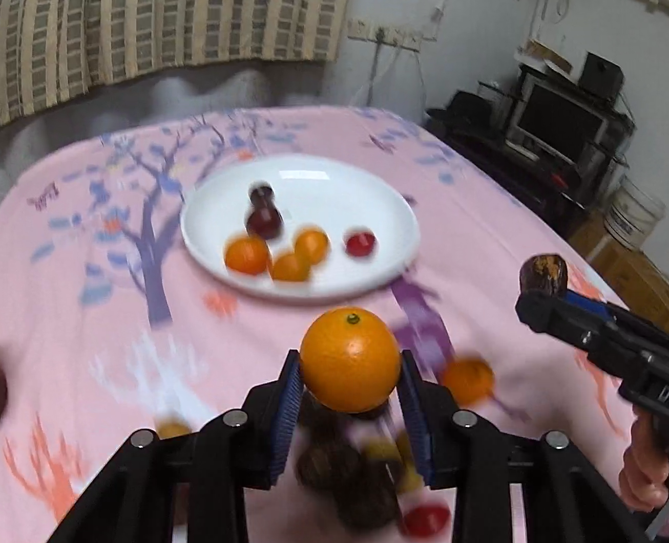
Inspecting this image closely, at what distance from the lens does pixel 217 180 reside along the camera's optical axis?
0.359m

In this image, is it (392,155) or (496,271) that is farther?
(392,155)

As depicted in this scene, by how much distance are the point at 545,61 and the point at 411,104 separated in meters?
0.667

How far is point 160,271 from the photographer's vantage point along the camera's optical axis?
0.910 ft

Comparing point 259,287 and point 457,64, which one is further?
point 457,64

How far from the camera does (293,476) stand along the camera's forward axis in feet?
0.566

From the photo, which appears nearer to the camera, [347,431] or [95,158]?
[347,431]

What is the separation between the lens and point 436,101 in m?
1.244

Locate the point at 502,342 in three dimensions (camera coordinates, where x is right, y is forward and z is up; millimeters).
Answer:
(163, 271, -68)

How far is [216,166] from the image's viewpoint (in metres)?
0.425

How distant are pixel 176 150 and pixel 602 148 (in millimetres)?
1386

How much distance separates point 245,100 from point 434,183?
0.803m

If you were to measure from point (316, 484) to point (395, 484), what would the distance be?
4.8 cm

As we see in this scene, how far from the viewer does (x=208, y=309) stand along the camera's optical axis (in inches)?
10.08

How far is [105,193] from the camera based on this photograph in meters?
0.353

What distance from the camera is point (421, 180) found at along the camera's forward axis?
48.1 cm

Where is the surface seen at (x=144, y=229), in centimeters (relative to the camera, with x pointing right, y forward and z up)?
(-22.2, 31.8, 5.0)

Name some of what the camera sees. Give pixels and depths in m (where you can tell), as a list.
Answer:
- monitor (558,125): 1.062 m
- white plate (384,201): 0.384 m
- pink deer-print tablecloth (71,304)
